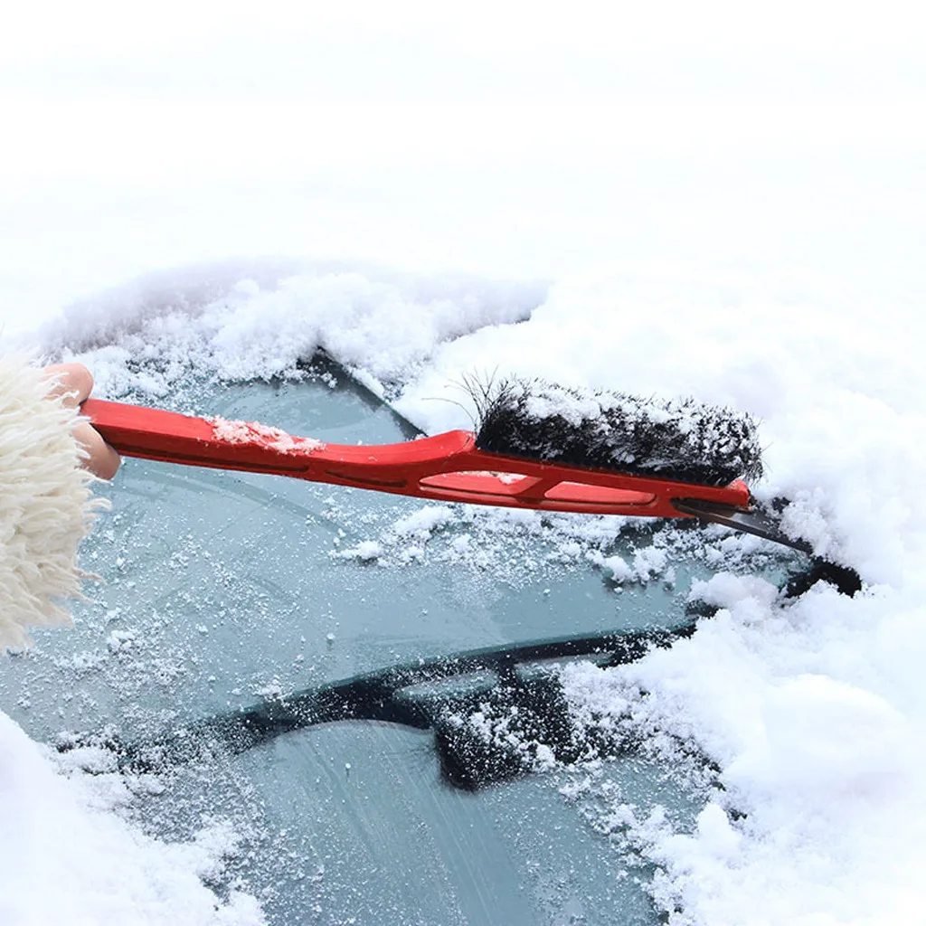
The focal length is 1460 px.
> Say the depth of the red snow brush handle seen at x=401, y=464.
About 93 cm from the camera.
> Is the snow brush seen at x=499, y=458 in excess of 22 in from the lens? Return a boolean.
True
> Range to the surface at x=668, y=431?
It's 94 cm away.
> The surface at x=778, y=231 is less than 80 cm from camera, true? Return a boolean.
False
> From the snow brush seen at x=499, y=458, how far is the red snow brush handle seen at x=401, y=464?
approx 6 cm
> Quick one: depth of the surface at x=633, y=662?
About 97 cm.
